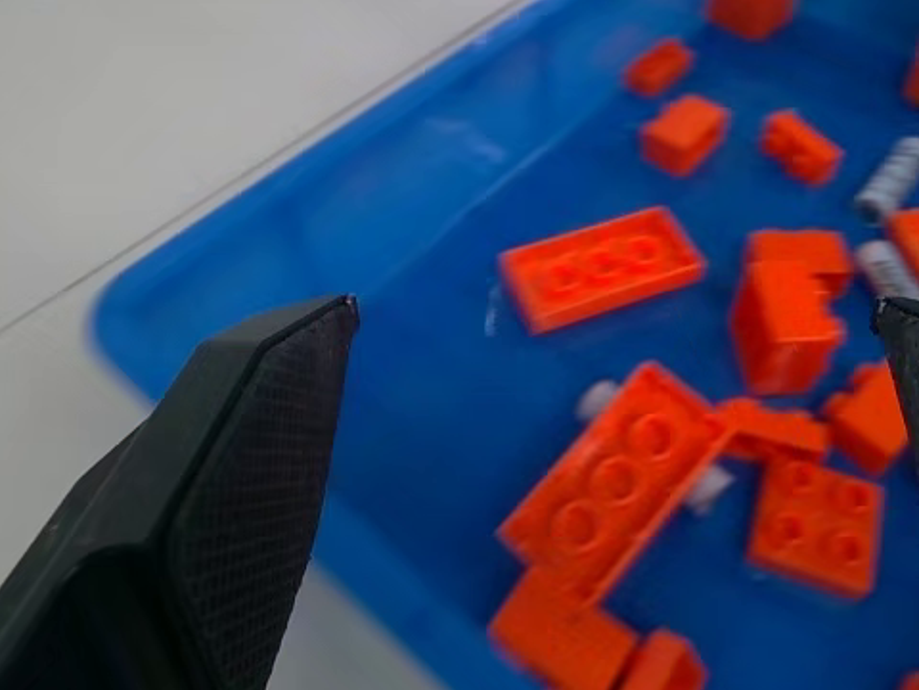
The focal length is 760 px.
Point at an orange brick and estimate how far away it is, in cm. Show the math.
Pixel: (682, 137)
Edge pixels: (652, 163), (713, 102)
Size in pixels = √((713 - 652)² + (163 - 102)²) = 86 px
Physical size ≈ 3.6 cm
Distance from the camera = focal length · physical size / size in pixels = 760 · 3.6 / 86 = 31.8 cm
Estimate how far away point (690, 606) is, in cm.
19.4
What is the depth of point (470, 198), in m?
0.279
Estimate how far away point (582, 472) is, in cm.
19.9
